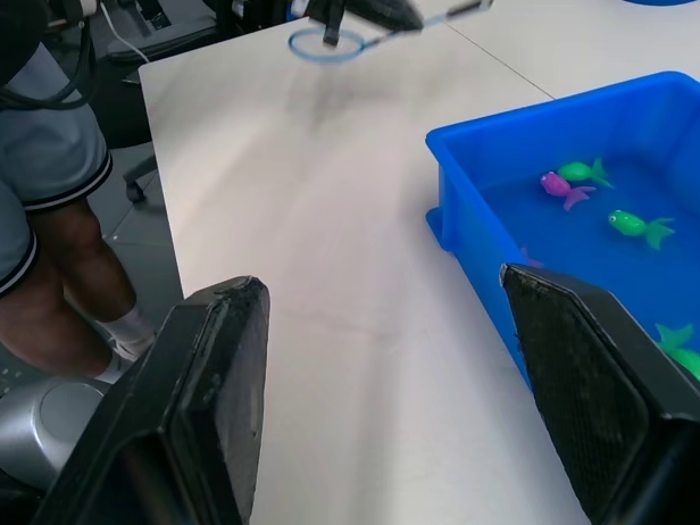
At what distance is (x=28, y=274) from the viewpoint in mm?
680

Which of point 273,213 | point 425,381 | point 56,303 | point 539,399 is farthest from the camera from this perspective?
point 56,303

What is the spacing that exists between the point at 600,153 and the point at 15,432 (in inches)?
19.98

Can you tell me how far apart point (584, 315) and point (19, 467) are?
1.377 ft

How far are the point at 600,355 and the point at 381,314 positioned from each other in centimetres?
26.2

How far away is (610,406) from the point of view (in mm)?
61

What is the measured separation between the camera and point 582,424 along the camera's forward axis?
2.66 inches

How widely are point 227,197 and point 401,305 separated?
21.6cm

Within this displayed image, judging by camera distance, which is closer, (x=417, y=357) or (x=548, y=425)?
(x=548, y=425)

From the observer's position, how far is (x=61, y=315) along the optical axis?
2.711 feet

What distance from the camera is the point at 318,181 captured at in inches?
17.00

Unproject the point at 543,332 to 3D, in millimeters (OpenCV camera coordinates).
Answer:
(35, 13, 80)

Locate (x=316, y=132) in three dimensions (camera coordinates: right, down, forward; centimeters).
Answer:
(-3.6, -14.1, 48.2)

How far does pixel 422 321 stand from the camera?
1.030 ft

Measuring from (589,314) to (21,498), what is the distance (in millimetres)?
412

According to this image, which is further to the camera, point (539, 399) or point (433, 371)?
point (433, 371)

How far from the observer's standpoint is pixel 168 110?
0.588 meters

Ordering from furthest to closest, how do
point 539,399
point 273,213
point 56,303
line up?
point 56,303 > point 273,213 > point 539,399

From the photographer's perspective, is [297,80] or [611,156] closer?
[611,156]

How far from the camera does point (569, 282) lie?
78 mm

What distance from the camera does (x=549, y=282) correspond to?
79 mm

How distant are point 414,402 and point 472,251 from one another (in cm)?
10.5

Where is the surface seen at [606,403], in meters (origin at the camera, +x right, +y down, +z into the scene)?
(0.036, 0.020, 0.062)
